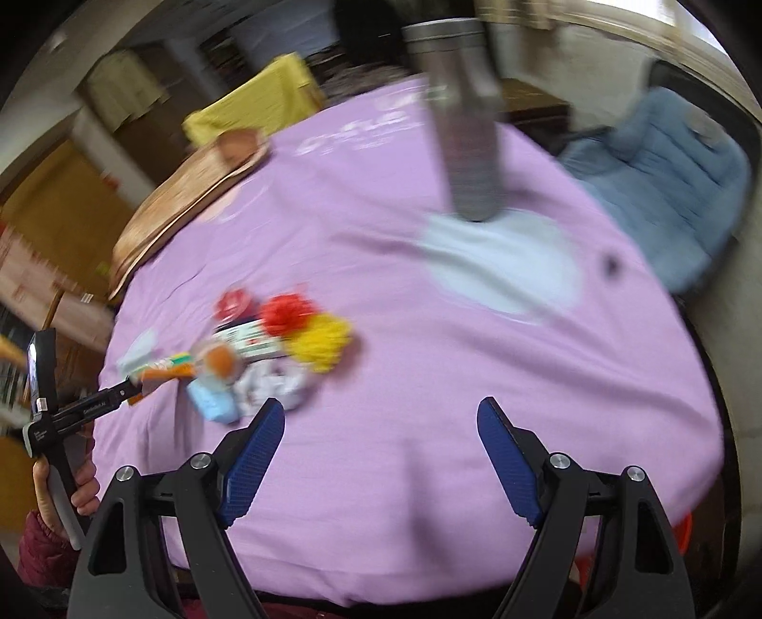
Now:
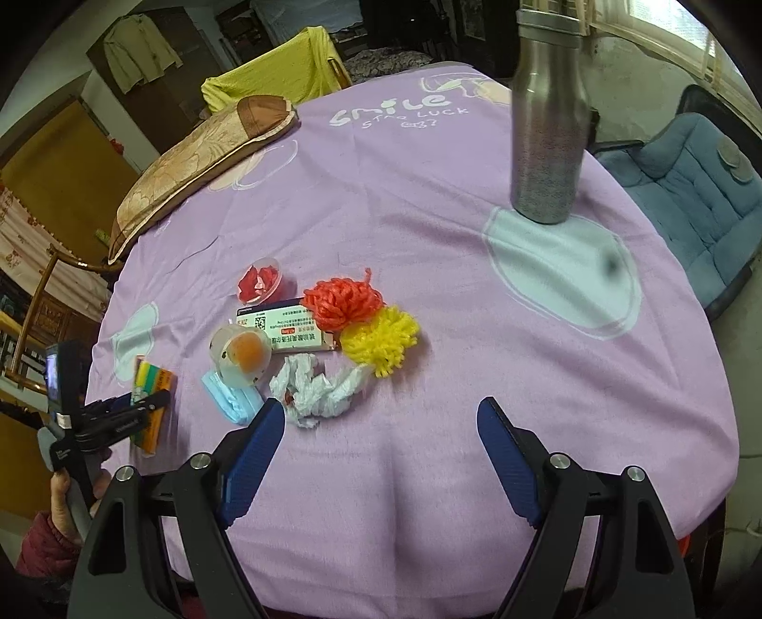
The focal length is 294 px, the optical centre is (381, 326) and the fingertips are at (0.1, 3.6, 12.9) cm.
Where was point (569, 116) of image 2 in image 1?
[476, 115]
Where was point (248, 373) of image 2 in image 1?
[224, 379]
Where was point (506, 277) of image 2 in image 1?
[435, 276]
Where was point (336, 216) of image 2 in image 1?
[297, 239]
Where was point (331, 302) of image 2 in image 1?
[275, 314]
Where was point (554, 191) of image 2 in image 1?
[478, 189]
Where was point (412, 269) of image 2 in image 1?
[355, 280]
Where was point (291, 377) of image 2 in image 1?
[252, 379]
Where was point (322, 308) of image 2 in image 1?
[267, 319]
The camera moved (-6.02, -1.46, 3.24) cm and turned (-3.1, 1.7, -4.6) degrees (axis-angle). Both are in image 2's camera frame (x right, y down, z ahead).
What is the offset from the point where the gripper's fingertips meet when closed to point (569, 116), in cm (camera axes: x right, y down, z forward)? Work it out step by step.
Same point in image 1: (476, 115)
Lens distortion: too large to triangulate
Depth ~ 14.9 cm
Right of the camera ~ 14.7 cm
Down from the camera ~ -16.4 cm
Offset = (right, down, depth) - fingertips = (14.7, -16.4, 14.9) - (0.1, 3.6, 12.9) = (14.6, -20.0, 2.0) cm
Between the fingers? no
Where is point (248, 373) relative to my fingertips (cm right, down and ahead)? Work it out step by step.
Same point in image 1: (224, 379)
Lens distortion: too large to triangulate
Depth ~ 22.8 cm
Right of the camera ~ -11.2 cm
Down from the camera ~ 4.0 cm
Offset = (right, down, depth) - fingertips = (-11.2, 4.0, 22.8) - (0.1, 3.6, 12.9) = (-11.3, 0.4, 9.9) cm
Between the fingers? no
